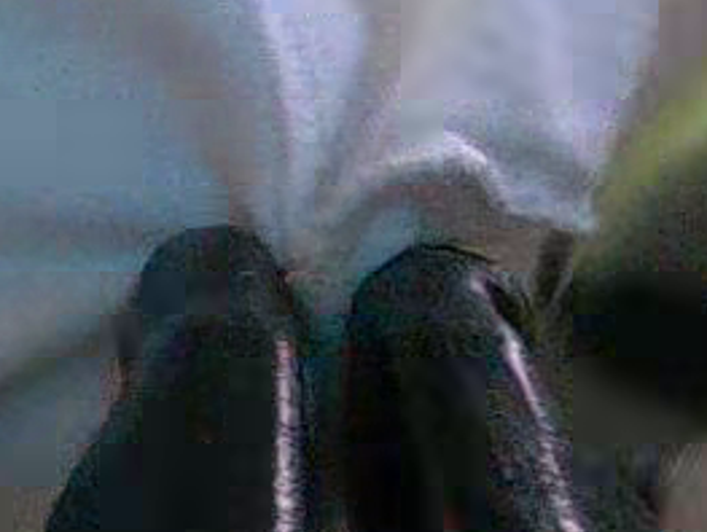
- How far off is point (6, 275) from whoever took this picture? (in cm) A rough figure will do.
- approximately 9 cm
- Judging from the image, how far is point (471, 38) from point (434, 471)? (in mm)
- approximately 47 mm
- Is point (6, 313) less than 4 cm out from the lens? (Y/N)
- N
